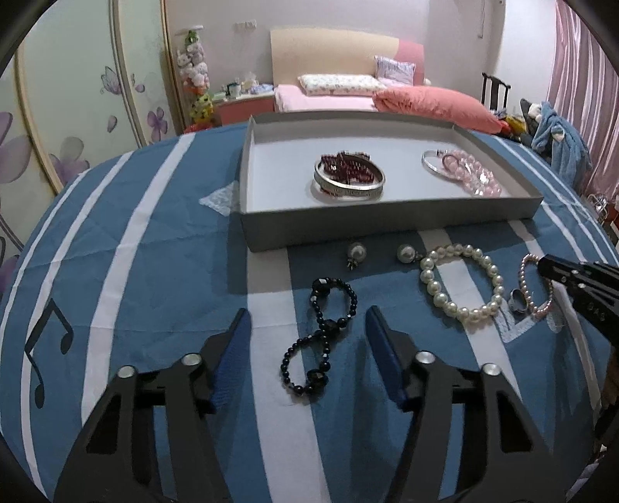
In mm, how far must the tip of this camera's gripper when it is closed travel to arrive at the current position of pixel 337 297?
20

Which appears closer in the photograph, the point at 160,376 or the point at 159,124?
the point at 160,376

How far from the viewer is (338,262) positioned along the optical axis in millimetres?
154

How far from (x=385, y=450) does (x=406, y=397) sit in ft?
0.182

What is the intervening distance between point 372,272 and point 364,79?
2051 millimetres

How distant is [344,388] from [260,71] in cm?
222.6

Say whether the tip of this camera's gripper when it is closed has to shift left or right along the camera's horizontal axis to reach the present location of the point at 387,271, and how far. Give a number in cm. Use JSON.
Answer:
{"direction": "right", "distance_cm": 5.1}

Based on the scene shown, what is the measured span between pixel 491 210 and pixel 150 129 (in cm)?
174.5

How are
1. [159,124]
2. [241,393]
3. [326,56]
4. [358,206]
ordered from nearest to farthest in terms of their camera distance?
1. [241,393]
2. [358,206]
3. [159,124]
4. [326,56]

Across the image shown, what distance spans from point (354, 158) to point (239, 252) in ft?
0.477

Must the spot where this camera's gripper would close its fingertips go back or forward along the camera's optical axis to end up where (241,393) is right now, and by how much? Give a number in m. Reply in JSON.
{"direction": "back", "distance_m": 0.029}

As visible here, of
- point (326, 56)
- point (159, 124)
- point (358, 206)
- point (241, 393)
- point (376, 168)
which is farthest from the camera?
point (326, 56)

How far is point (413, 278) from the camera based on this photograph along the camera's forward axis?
0.145 m

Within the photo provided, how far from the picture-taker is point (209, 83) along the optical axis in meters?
1.507

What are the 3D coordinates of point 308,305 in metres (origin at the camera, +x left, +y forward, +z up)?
(0.000, 0.135, -0.031)

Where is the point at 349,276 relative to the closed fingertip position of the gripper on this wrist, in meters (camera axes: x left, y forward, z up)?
(-0.026, 0.017, 0.019)

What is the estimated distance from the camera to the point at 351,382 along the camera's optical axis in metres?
0.106

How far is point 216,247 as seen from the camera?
0.538 feet

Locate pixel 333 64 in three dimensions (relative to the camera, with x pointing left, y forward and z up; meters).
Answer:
(-0.215, 1.585, 1.602)

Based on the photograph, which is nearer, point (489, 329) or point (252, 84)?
point (489, 329)

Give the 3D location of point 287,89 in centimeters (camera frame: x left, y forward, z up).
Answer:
(16.6, 157.4, 127.5)

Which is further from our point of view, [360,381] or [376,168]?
[376,168]

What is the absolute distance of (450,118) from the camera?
939mm

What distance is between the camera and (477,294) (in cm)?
13.5

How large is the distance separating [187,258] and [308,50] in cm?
213.0

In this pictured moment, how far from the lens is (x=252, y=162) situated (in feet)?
0.761

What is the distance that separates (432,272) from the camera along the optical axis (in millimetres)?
141
